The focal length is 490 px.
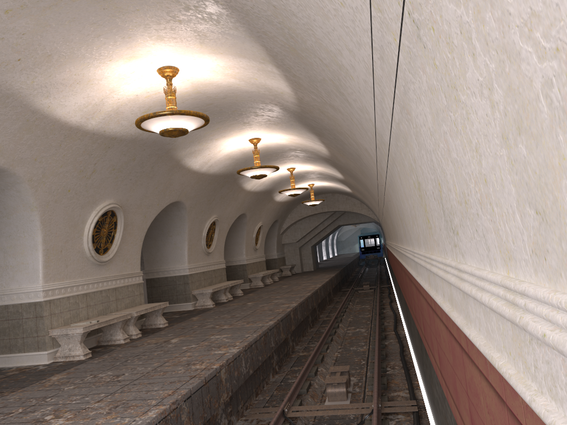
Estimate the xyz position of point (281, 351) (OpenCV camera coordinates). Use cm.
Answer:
(-5, 292, 1029)

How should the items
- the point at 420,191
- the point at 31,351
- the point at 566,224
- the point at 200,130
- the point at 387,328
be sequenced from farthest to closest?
the point at 387,328 > the point at 200,130 > the point at 31,351 > the point at 420,191 > the point at 566,224

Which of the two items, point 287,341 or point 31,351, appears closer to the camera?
point 31,351

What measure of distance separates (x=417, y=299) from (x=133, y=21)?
4.20m

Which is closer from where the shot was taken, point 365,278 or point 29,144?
point 29,144

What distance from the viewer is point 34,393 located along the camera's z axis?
5796mm

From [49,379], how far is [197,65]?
15.2 ft

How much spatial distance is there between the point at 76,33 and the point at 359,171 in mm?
6594

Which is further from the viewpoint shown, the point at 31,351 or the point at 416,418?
the point at 31,351

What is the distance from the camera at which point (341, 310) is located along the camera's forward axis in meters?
16.9

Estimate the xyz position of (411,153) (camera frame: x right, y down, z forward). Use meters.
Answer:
(0.66, -0.31, 2.54)

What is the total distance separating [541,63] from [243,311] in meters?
11.4

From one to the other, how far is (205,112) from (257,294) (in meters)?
8.40

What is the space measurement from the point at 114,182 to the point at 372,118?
6612 mm

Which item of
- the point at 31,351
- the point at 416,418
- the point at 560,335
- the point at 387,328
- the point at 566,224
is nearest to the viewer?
the point at 566,224

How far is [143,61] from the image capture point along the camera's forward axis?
643 cm

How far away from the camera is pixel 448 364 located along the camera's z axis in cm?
275

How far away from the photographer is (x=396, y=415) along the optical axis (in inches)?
259

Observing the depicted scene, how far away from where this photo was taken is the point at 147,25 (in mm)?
5470

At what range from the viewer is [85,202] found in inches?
339

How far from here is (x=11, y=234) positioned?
25.5ft

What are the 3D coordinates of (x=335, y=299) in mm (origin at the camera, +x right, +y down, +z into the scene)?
(2260, 3766, 21206)

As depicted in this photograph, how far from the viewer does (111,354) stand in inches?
309
